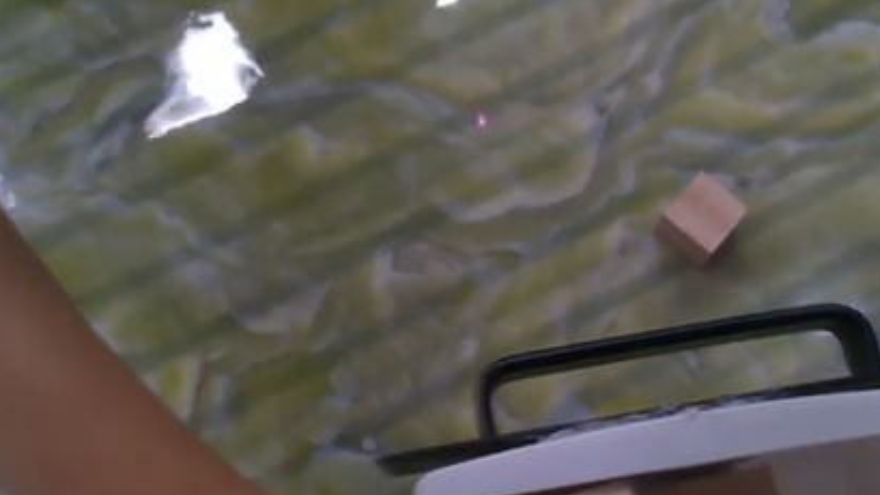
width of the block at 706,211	3.0 cm
